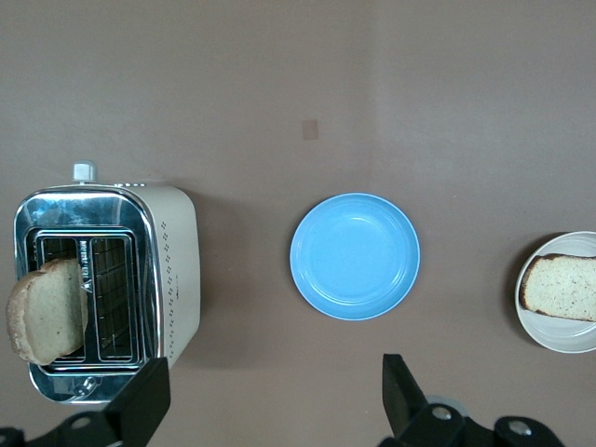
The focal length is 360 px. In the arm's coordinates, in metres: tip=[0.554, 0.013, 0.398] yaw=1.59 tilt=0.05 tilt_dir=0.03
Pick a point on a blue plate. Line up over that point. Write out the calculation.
Blue plate: at (355, 251)
Where the gripper would land: (294, 234)
Offset right in the image ≈ 0.094 m
Offset up in the image ≈ -0.031 m
Image right, in the arm's axes = (cos(yaw), sin(yaw)) = (cos(1.59), sin(1.59)) = (-0.019, 1.000)
Image up, in the arm's axes = (-sin(yaw), cos(yaw)) = (-1.000, -0.019)
Move = offset right * image right + offset up * image up = 0.094 * (-0.019, 1.000) + (-0.031) * (-1.000, -0.019) = (0.029, 0.095) m
Goal = tip + move = (0.554, 0.013) + (0.029, 0.095) = (0.583, 0.108) m
Distance to move = sqrt(0.029^2 + 0.095^2) = 0.099 m
Lined up to begin with (within 0.02 m)? 0.099 >= 0.02, so no
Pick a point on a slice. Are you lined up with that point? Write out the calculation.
Slice: at (47, 309)
Where the gripper would land: (294, 234)
Offset right in the image ≈ -0.250 m
Offset up in the image ≈ -0.042 m
Image right, in the arm's axes = (cos(yaw), sin(yaw)) = (cos(1.59), sin(1.59)) = (-0.019, 1.000)
Image up, in the arm's axes = (-sin(yaw), cos(yaw)) = (-1.000, -0.019)
Move = offset right * image right + offset up * image up = -0.250 * (-0.019, 1.000) + (-0.042) * (-1.000, -0.019) = (0.047, -0.249) m
Goal = tip + move = (0.554, 0.013) + (0.047, -0.249) = (0.601, -0.236) m
Distance to move = sqrt(0.047^2 + (-0.249)^2) = 0.253 m
Lined up (within 0.02 m)? 0.253 >= 0.02, so no
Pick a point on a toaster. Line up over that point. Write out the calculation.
Toaster: at (131, 235)
Where the gripper would land: (294, 234)
Offset right in the image ≈ -0.168 m
Offset up in the image ≈ 0.029 m
Image right, in the arm's axes = (cos(yaw), sin(yaw)) = (cos(1.59), sin(1.59)) = (-0.019, 1.000)
Image up, in the arm's axes = (-sin(yaw), cos(yaw)) = (-1.000, -0.019)
Move = offset right * image right + offset up * image up = -0.168 * (-0.019, 1.000) + 0.029 * (-1.000, -0.019) = (-0.026, -0.169) m
Goal = tip + move = (0.554, 0.013) + (-0.026, -0.169) = (0.528, -0.156) m
Distance to move = sqrt((-0.026)^2 + (-0.169)^2) = 0.171 m
Lined up to begin with (within 0.02 m)? 0.171 >= 0.02, so no
